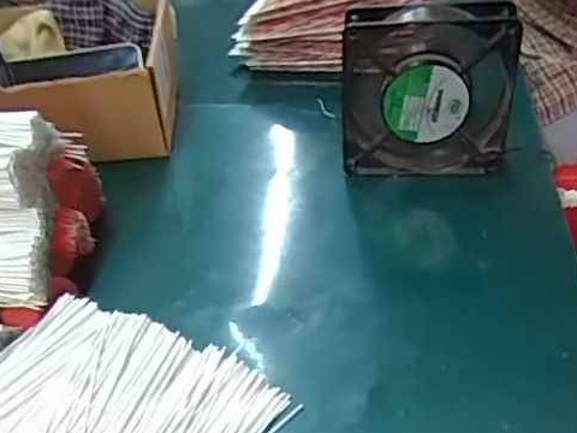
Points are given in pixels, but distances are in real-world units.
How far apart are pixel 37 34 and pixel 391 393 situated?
0.493 m

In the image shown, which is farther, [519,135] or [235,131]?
[235,131]

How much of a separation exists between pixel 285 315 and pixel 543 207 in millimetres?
206

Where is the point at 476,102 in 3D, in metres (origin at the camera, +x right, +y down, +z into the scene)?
(0.134, -0.080, 0.513)

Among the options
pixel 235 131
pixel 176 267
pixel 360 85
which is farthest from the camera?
pixel 235 131

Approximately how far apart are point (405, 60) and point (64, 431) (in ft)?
1.124

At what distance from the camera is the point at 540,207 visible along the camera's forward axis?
497mm

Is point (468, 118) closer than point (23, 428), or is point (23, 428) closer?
point (23, 428)

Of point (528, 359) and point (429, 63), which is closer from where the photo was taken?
point (528, 359)

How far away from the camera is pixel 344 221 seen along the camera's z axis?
52.0 centimetres

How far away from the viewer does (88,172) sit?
49.4 centimetres

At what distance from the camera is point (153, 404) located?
34.8 cm

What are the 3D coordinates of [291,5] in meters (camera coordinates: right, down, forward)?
(0.002, -0.204, 0.693)

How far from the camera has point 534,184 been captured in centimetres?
51.5

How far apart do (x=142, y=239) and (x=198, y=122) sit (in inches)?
7.54

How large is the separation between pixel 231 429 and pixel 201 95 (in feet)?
1.436

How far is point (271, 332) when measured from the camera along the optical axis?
410mm

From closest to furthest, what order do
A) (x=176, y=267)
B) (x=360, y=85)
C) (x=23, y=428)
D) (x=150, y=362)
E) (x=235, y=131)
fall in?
1. (x=23, y=428)
2. (x=150, y=362)
3. (x=176, y=267)
4. (x=360, y=85)
5. (x=235, y=131)

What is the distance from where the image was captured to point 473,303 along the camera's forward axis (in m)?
0.435

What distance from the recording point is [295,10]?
2.269 ft

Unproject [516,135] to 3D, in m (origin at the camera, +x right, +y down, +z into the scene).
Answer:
(0.165, -0.058, 0.521)

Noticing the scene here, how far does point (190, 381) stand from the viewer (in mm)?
364
